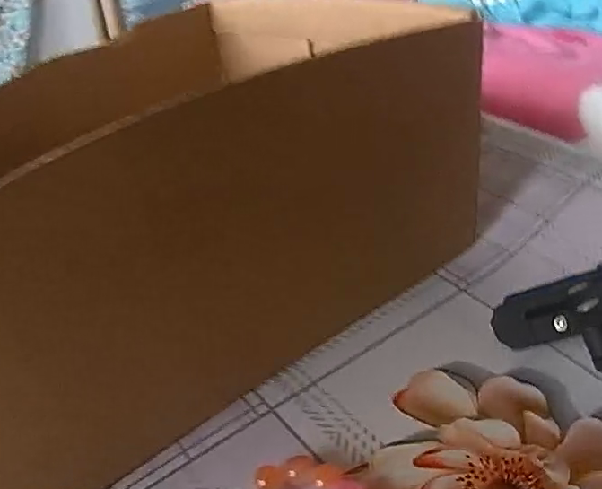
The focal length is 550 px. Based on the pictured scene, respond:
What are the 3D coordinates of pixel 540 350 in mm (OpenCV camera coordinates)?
(92, 39, 196)

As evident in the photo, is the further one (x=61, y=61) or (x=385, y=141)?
(x=61, y=61)

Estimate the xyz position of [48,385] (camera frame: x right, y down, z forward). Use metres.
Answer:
(-0.073, 0.036, 0.142)

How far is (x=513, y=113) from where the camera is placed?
0.370 meters

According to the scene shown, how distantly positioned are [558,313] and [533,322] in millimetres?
14

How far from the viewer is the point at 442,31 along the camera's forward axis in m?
0.183

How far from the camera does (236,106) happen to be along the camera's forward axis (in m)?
0.147

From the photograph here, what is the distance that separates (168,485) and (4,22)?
2.067 metres

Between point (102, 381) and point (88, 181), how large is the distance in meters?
0.062

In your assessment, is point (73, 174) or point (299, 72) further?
point (299, 72)

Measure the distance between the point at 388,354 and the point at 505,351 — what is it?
0.149ft

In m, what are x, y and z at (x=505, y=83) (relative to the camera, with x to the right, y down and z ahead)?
(0.149, -0.129, 0.390)

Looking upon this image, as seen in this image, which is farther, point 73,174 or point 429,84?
point 429,84

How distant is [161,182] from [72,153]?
0.027 m

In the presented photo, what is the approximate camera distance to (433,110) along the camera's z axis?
0.197 m

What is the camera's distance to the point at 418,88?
187 millimetres

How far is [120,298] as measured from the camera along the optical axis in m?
0.148

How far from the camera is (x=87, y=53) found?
31.2 centimetres

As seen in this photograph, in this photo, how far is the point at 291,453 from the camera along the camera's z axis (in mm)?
174

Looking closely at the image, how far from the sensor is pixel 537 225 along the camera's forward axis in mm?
253

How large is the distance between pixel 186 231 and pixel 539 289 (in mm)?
120

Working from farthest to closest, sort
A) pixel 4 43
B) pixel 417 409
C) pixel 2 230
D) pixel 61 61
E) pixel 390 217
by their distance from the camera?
pixel 4 43, pixel 61 61, pixel 390 217, pixel 417 409, pixel 2 230

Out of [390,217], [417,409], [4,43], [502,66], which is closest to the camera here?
[417,409]
